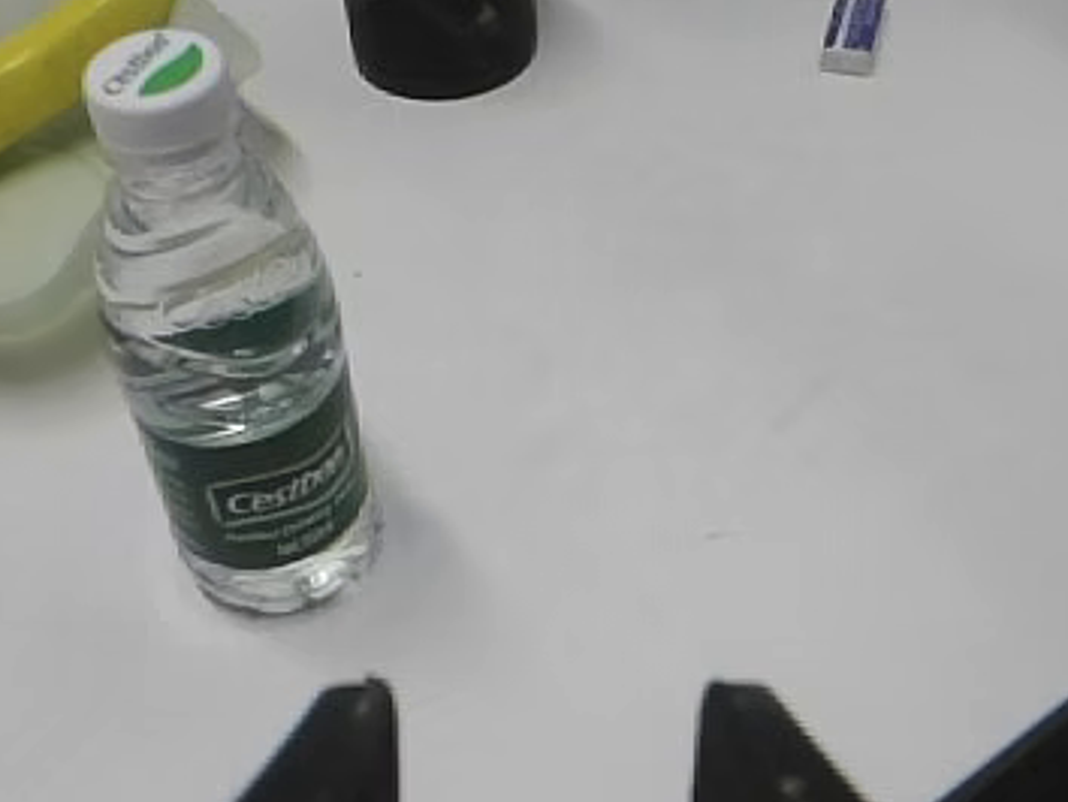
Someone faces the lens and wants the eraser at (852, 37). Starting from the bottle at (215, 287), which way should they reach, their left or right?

Left

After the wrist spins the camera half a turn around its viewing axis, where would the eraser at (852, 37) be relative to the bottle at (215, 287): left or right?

Left

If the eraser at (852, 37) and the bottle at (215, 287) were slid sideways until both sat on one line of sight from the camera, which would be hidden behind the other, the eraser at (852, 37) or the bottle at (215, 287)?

The eraser

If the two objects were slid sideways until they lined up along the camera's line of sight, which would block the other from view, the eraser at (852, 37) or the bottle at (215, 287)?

The bottle

